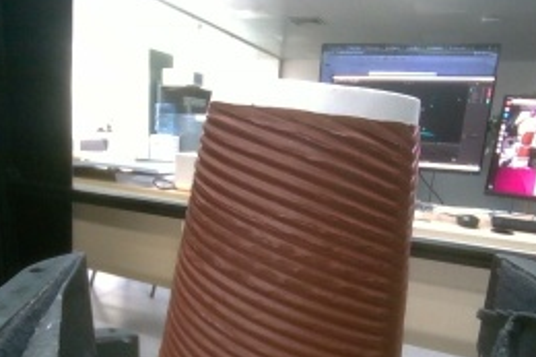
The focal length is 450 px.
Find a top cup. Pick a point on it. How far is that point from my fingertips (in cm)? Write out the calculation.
Where the fingertips would meet: at (278, 268), depth ~ 11.2 cm
Top cup: at (291, 294), depth ~ 11.4 cm
Ahead = object depth - fingertip depth = 11.4 - 11.2 = 0.2 cm
Right of the fingertips ~ 0.4 cm
Down from the fingertips ~ 0.7 cm
Total distance = sqrt(ahead**2 + right**2 + down**2) = sqrt(0.2**2 + 0.4**2 + 0.7**2) = 0.8 cm
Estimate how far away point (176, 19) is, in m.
4.642
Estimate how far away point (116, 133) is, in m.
4.198
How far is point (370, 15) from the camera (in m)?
4.802
